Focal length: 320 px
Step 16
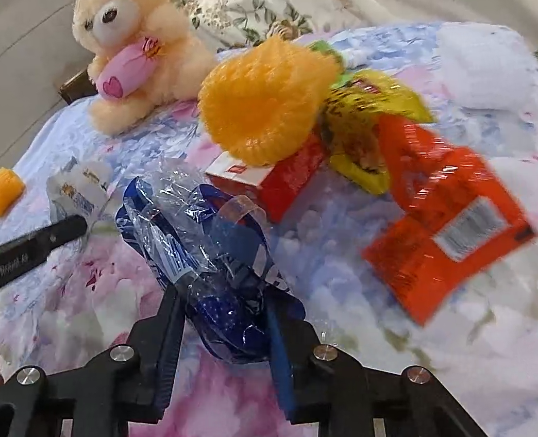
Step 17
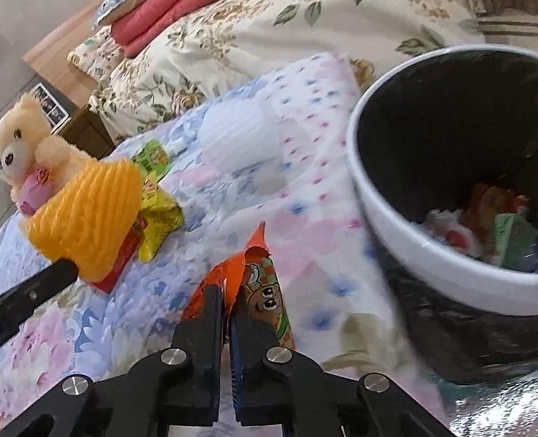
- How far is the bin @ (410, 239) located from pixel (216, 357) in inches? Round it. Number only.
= 4
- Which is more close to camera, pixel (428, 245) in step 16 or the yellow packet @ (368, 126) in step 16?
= pixel (428, 245) in step 16
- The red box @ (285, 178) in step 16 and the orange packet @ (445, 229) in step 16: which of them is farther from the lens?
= red box
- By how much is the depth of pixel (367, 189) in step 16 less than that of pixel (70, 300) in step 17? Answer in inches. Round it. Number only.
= 4
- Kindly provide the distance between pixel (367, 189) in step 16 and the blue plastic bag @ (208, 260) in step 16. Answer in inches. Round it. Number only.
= 4
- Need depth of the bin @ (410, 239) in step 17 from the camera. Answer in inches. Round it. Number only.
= 5
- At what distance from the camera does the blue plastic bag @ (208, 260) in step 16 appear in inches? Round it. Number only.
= 4
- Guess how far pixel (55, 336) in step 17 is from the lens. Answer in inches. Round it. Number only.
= 10
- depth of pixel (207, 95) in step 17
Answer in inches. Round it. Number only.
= 35
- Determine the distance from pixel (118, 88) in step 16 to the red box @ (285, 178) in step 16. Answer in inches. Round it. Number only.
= 10
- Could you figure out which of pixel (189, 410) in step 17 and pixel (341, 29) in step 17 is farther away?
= pixel (341, 29) in step 17
